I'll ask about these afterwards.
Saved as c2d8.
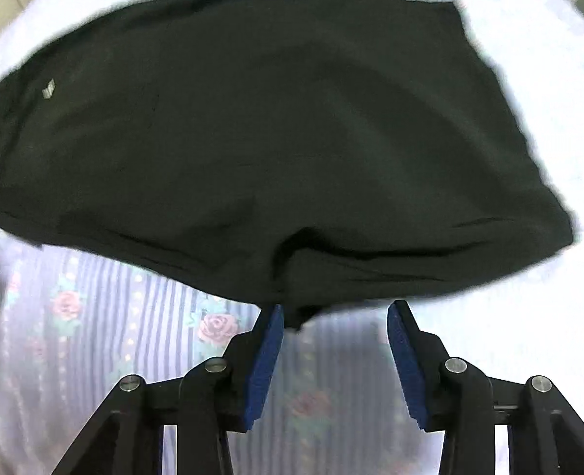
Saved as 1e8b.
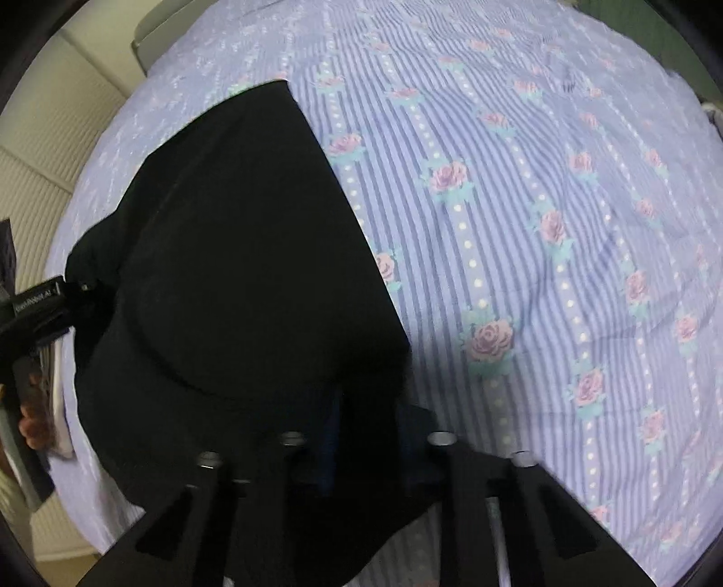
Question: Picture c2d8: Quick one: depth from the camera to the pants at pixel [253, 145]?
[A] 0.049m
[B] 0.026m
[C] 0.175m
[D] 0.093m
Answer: C

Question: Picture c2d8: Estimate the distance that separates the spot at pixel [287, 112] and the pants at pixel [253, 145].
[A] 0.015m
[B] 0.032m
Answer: B

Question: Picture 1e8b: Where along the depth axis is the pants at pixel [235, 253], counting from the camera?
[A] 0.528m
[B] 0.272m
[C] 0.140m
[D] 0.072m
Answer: C

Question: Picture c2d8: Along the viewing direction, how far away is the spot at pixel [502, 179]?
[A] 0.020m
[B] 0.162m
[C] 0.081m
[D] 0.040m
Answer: B

